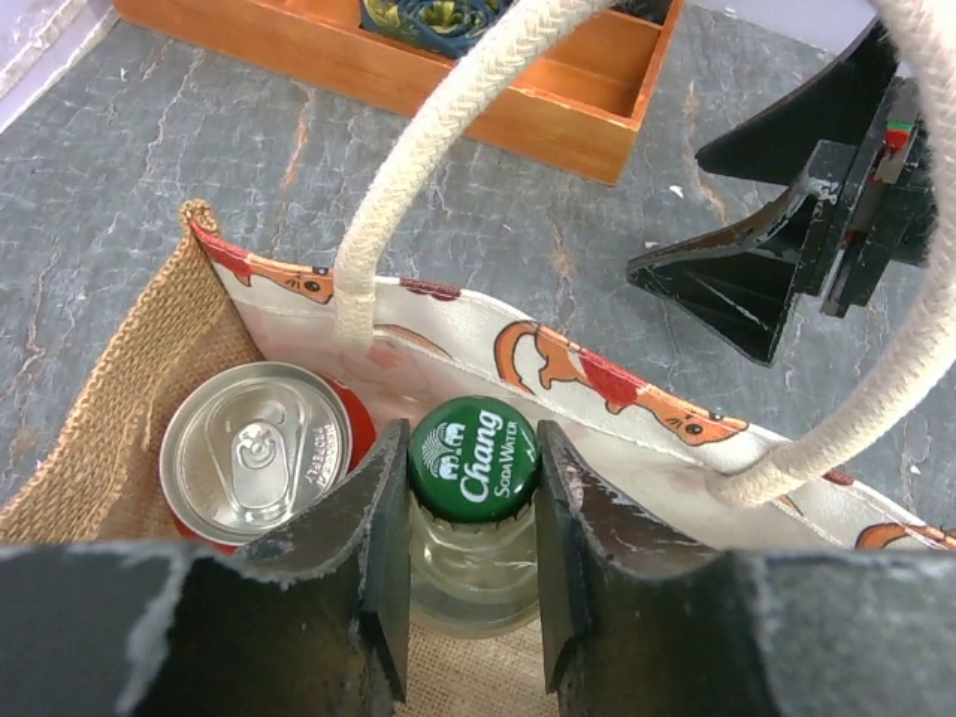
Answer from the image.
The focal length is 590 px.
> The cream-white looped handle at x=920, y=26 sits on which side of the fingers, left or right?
right
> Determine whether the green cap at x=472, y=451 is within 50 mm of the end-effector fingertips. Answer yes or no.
Yes.
